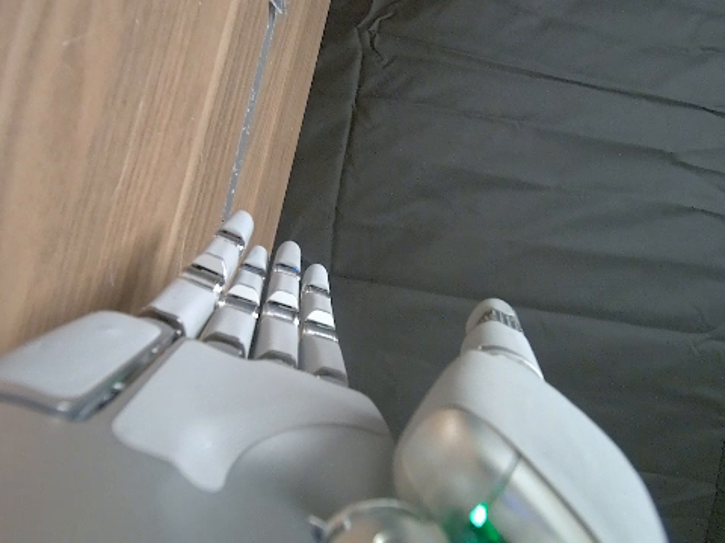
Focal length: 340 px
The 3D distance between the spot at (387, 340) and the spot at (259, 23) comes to 17.7 inches.
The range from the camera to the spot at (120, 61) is 5.1 inches.
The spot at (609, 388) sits 25.1 inches from the camera.
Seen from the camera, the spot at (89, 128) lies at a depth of 4.7 inches.
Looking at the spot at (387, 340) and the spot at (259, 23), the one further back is the spot at (387, 340).
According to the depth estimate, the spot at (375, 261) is 23.1 inches from the camera.
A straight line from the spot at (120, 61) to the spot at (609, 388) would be 30.7 inches long.
